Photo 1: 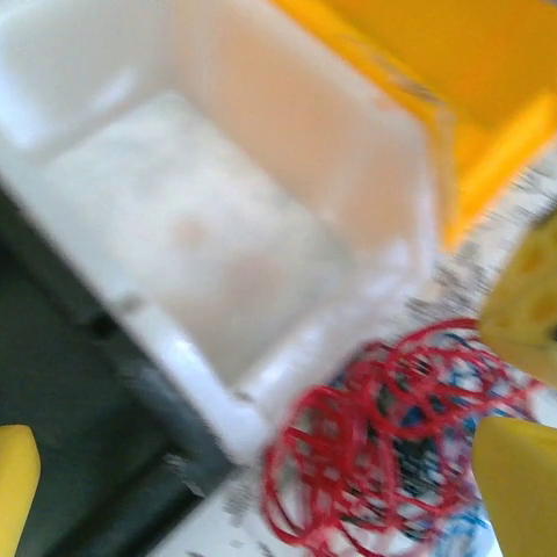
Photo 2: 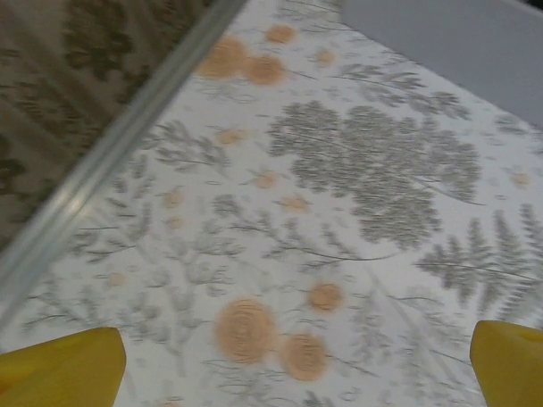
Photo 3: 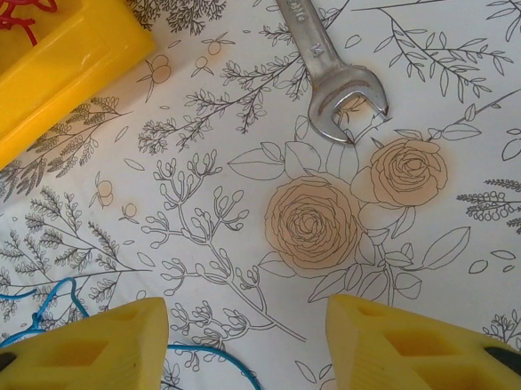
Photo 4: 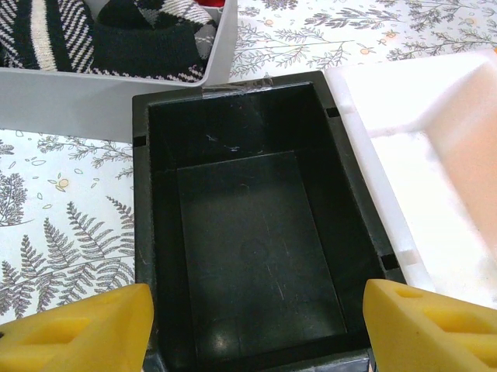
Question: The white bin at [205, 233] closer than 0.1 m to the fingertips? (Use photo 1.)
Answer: No

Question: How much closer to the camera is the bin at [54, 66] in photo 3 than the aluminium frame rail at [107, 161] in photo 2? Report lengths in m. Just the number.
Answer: 0.133

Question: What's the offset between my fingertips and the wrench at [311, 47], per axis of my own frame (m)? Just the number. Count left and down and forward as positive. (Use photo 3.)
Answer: [-0.028, -0.061, 0.084]

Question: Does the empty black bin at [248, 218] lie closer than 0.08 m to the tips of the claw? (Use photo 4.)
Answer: No

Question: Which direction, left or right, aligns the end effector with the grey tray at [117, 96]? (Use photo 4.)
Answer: left

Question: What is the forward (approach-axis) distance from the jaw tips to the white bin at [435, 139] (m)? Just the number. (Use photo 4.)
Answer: 0.179

